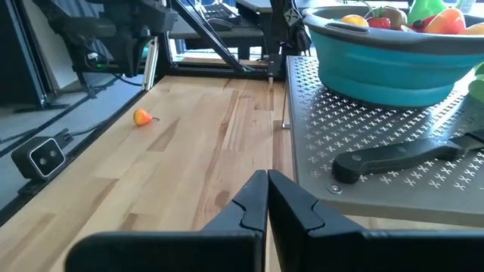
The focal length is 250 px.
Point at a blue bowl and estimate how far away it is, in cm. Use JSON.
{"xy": [392, 68], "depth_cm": 20.5}
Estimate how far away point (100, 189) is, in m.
0.332
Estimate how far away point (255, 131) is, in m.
0.464
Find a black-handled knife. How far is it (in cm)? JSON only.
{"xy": [397, 157], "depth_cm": 16.7}
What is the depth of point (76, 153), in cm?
39.3
